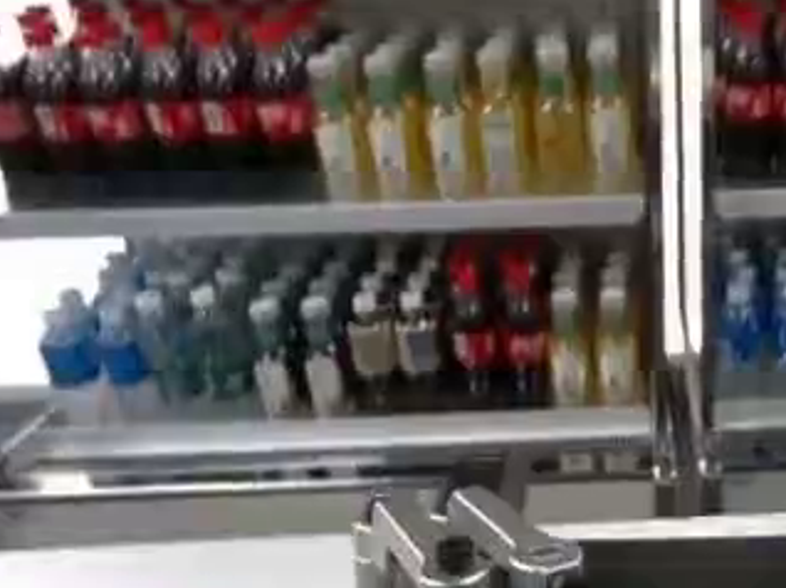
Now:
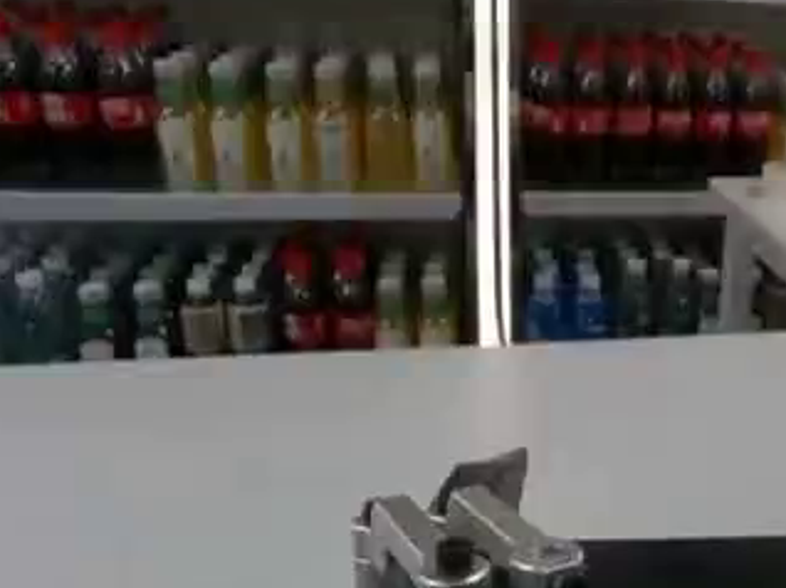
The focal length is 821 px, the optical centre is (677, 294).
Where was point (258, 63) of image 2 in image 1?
[417, 53]
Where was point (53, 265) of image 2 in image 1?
[229, 279]
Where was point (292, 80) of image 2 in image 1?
[453, 71]
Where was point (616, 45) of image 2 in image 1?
out of view
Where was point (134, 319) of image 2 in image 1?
[304, 338]
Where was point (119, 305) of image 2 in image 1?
[290, 322]
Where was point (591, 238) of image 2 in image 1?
out of view
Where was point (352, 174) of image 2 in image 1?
[521, 175]
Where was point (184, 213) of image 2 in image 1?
[344, 225]
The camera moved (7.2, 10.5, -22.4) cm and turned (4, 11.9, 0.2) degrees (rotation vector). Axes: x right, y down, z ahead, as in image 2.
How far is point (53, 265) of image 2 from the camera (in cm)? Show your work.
In image 1: (229, 279)
Lens distortion: too large to triangulate
Depth ~ 126.3 cm
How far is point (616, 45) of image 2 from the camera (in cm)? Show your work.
In image 1: out of view, so can't triangulate
Depth ~ 144.5 cm
